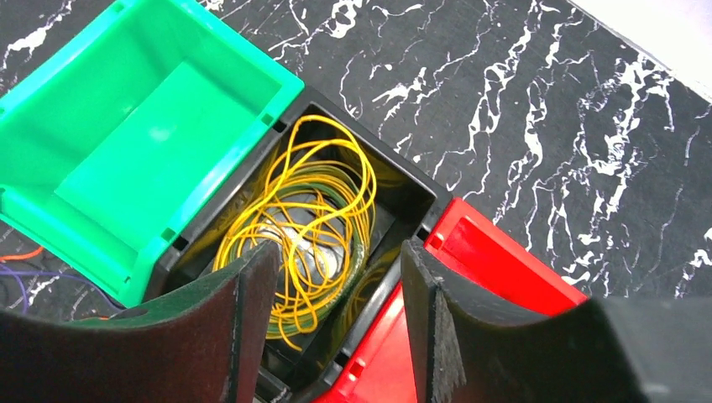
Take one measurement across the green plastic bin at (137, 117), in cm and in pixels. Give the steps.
True size ≈ 12.0 cm
Opposite edges: (41, 65), (210, 194)
Size in the image = sqrt((210 - 41)^2 + (194 - 65)^2) = 213 px
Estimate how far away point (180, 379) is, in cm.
6.4
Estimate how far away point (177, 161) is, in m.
0.283
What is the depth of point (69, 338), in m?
0.043
